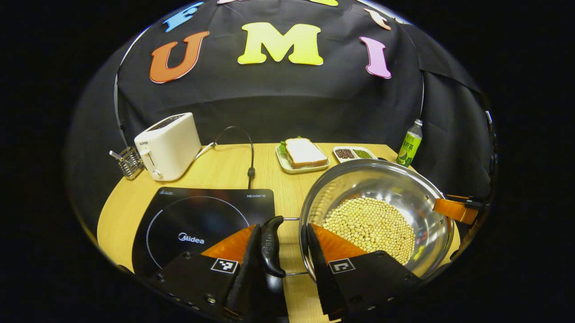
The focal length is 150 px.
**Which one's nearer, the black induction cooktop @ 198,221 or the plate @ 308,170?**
the black induction cooktop

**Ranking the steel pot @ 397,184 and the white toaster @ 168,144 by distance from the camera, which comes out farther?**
the white toaster

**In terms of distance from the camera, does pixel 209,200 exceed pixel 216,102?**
no

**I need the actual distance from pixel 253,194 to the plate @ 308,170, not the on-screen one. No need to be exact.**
0.17 m

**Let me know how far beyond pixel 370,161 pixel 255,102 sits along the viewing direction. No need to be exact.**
0.29 m

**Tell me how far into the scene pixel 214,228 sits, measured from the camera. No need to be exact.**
0.16 m

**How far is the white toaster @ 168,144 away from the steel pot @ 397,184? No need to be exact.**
0.52 m

